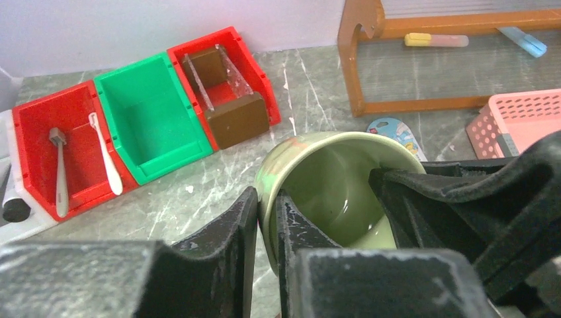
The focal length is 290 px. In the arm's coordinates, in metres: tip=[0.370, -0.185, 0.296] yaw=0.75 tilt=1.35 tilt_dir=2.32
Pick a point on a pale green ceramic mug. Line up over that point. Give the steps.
Pale green ceramic mug: at (318, 165)
Where the gripper would land: (268, 194)
Error right in the image: about 0.032 m
Error up in the image: about 0.033 m
Image right, in the arm's axes = (cos(yaw), sin(yaw)) = (cos(0.75), sin(0.75)) = (0.732, 0.682)
Image up, in the arm's axes = (-sin(yaw), cos(yaw)) = (-0.682, 0.732)
Move = error right * image right + error up * image up = 0.032 * (0.732, 0.682) + 0.033 * (-0.682, 0.732) = (0.001, 0.046) m
Goal = tip + move = (0.370, -0.185) + (0.001, 0.046) = (0.371, -0.139) m
Length of the move = sqrt(0.001^2 + 0.046^2) = 0.046 m
Lined up before moving (within 0.02 m)? 0.046 >= 0.02, so no
